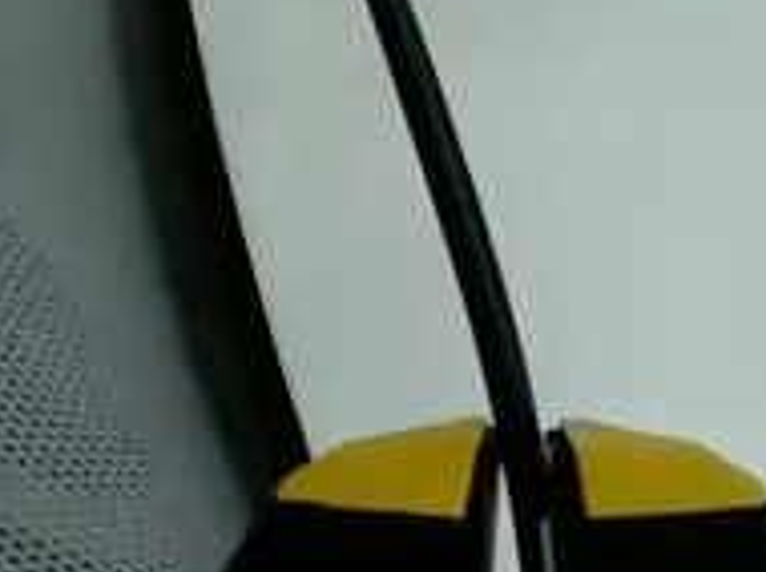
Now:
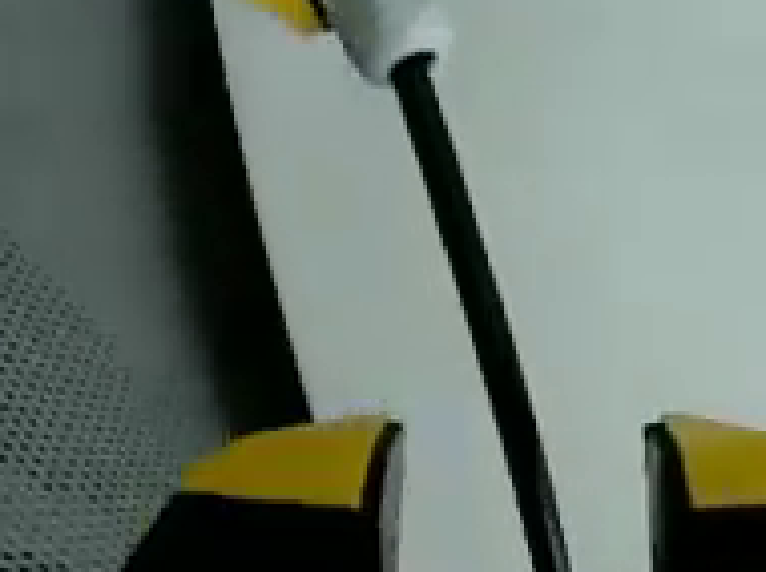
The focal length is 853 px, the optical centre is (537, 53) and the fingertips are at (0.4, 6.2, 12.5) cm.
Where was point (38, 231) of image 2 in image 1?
[19, 205]
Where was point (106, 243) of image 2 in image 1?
[84, 217]
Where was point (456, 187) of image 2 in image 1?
[419, 58]
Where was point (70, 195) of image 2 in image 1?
[48, 167]
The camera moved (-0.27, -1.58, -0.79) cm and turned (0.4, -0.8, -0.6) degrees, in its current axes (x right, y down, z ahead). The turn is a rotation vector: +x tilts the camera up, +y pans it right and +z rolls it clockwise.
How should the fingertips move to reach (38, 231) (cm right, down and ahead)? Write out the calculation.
In image 1: (19, 205)
Lens distortion: too large to triangulate
Depth ≈ 20.4 cm
Right of the camera ≈ -13.9 cm
Down from the camera ≈ 5.0 cm
From the fingertips = (right, down, depth) - fingertips = (-13.9, 5.0, 20.4) - (0.4, 6.2, 12.5) = (-14.3, -1.2, 7.9) cm
Between the fingers? no
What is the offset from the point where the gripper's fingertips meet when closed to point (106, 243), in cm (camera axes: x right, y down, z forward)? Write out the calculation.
In image 1: (84, 217)
Lens distortion: too large to triangulate
Depth ≈ 22.5 cm
Right of the camera ≈ -12.7 cm
Down from the camera ≈ 5.6 cm
From the fingertips = (right, down, depth) - fingertips = (-12.7, 5.6, 22.5) - (0.4, 6.2, 12.5) = (-13.1, -0.6, 10.0) cm
Between the fingers? no
